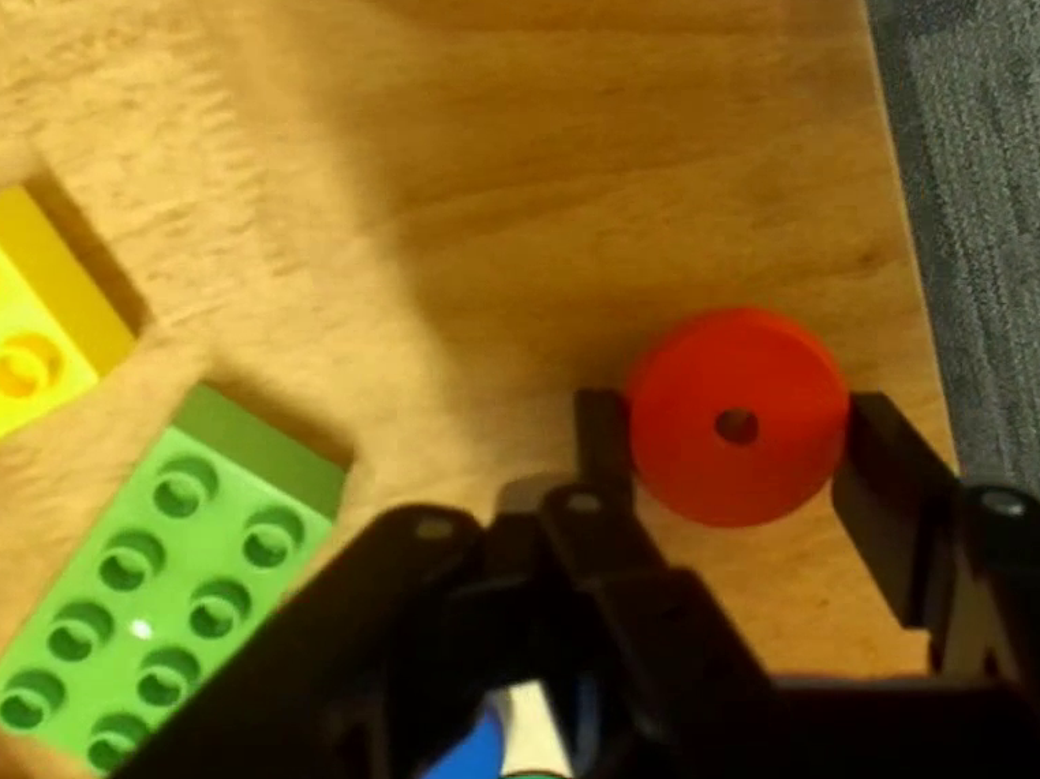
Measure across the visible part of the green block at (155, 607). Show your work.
Physical span ≈ 6.6 cm
Endpoints: (53, 749), (282, 434)
Apparent span = √((282 - 53)² + (749 - 434)²) = 389 px
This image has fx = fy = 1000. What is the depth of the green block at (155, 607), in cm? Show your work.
Distance = focal length × physical span / apparent span = 1000 × 6.6 / 389 = 17.0 cm
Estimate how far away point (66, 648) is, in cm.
16.4
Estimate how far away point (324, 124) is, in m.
0.160
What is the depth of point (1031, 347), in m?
1.168
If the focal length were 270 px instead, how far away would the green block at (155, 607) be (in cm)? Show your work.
Distance = focal length × physical span / apparent span = 270 × 6.6 / 389 = 4.6 cm
